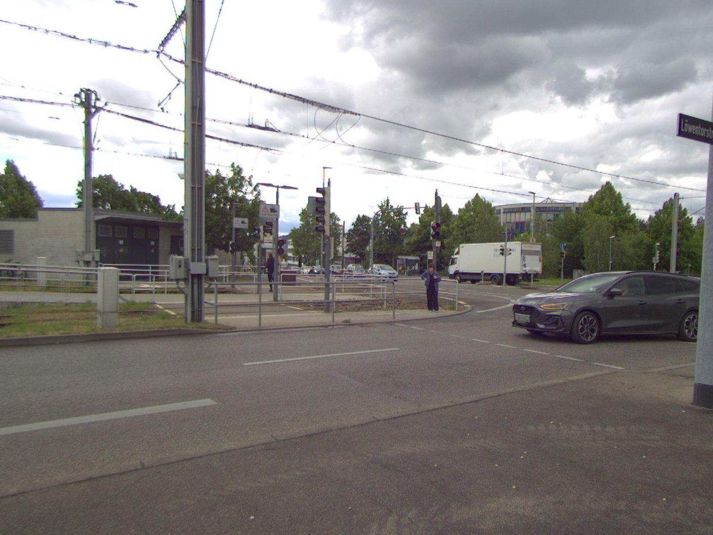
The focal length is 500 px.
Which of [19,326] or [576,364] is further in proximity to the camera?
[19,326]

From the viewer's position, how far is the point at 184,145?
11.0m

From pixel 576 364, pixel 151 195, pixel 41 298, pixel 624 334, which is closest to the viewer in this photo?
pixel 576 364

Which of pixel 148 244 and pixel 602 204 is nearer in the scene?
pixel 148 244

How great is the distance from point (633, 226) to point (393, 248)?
32.8 meters

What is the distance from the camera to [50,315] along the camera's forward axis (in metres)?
12.3

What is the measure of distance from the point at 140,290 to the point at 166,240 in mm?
15078

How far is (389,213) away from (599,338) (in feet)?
221

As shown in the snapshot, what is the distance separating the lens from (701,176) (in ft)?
16.8

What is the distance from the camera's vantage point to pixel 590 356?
8.34 meters

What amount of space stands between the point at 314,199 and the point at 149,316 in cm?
578

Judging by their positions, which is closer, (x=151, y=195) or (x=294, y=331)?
(x=294, y=331)

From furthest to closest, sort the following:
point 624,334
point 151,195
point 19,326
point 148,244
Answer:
point 151,195
point 148,244
point 624,334
point 19,326

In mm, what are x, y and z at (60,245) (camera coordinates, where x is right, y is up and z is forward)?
(-16162, 1163, 26989)

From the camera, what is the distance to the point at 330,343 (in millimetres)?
8957

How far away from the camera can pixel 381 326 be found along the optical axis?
11515mm

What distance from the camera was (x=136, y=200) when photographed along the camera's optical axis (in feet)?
188

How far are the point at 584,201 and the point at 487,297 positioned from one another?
5229 centimetres

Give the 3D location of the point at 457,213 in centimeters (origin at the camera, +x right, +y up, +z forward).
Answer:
(1531, 790, 7549)

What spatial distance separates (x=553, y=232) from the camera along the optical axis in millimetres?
66984

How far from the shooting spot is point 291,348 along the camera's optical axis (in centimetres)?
846

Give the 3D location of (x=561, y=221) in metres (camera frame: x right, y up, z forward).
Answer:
(27.54, 5.87, 66.98)

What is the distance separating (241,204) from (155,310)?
62.8 ft
